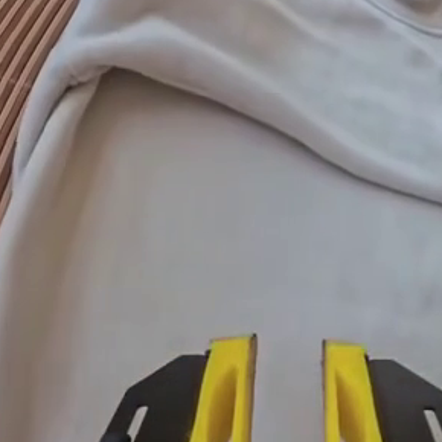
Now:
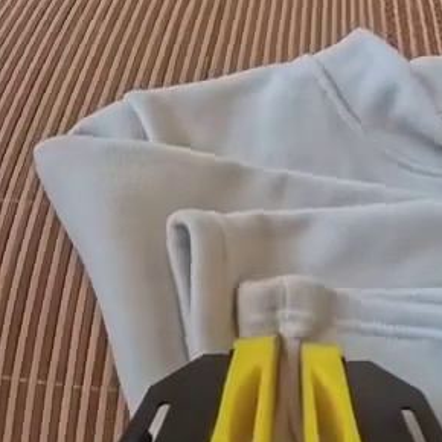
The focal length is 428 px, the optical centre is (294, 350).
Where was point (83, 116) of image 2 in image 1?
out of view
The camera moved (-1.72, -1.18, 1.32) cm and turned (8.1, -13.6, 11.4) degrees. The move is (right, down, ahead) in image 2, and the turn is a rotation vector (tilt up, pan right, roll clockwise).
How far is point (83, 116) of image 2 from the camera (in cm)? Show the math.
Match in image 1: out of view, so can't triangulate
Depth: about 20.3 cm
